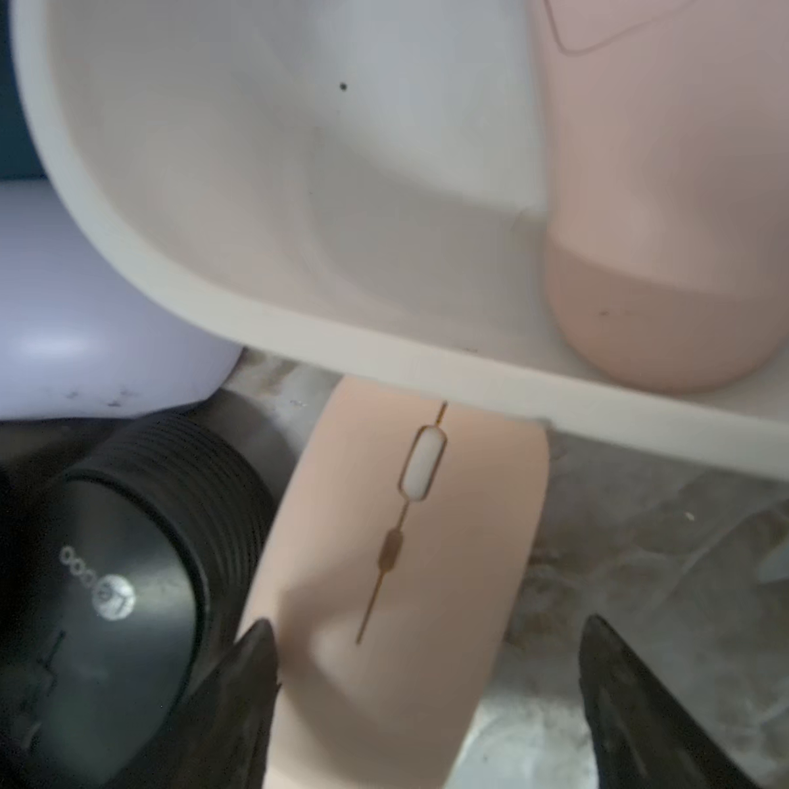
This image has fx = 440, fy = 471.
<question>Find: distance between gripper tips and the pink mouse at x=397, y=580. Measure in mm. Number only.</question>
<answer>16</answer>
